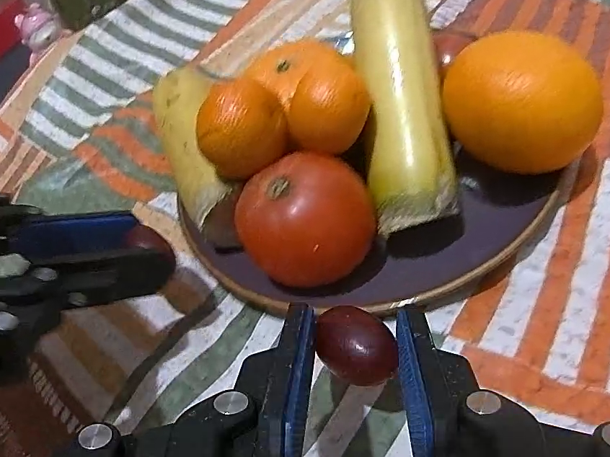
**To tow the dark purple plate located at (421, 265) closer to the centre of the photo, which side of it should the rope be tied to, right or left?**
Left

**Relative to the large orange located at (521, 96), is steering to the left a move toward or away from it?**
Away from

